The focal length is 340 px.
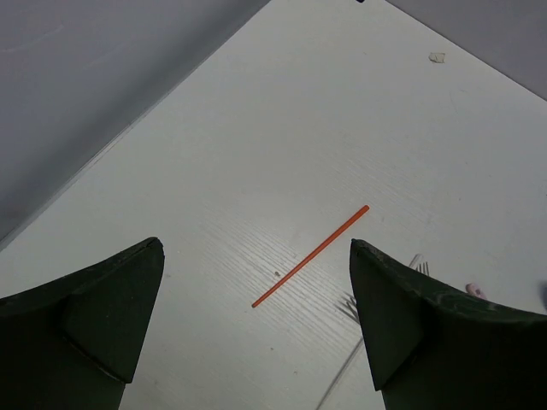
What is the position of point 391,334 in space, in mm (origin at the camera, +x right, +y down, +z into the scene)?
(37, 37, 98)

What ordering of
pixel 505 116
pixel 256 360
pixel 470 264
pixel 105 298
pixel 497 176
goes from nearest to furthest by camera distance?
pixel 105 298 → pixel 256 360 → pixel 470 264 → pixel 497 176 → pixel 505 116

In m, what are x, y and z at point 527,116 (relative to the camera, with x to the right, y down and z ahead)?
(0.402, -0.142, 0.512)

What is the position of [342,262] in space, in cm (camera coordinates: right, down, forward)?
(8.9, 6.4, 39.7)

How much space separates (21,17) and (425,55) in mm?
525

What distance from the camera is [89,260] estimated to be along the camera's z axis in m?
0.358

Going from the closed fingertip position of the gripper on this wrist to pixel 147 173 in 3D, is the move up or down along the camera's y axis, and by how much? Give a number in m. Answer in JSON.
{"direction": "up", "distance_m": 0.058}

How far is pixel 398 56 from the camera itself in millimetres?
518

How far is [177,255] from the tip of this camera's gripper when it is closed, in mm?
245

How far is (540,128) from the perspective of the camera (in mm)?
507

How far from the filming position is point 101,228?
1.218 ft

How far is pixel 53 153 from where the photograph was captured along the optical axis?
0.389 metres

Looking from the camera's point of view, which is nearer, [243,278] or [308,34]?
[243,278]

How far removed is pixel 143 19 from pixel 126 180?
185 millimetres

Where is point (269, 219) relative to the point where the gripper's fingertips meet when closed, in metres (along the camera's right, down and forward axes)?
(0.009, -0.003, 0.252)

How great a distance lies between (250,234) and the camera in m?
0.393

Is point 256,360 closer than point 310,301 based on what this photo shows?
Yes

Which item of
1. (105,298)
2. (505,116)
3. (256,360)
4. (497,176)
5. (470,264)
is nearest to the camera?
(105,298)

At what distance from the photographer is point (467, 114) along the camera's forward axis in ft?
1.635

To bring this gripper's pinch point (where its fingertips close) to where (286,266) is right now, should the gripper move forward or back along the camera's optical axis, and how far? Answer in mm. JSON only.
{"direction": "forward", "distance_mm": 237}

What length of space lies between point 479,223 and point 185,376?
1.332ft

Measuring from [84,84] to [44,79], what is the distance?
1.92 inches

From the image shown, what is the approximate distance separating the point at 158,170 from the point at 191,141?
0.056 meters

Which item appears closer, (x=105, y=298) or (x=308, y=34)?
(x=105, y=298)

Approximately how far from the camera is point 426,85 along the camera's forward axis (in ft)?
1.660

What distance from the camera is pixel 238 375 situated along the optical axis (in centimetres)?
34.1

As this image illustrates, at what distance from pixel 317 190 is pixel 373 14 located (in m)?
0.336
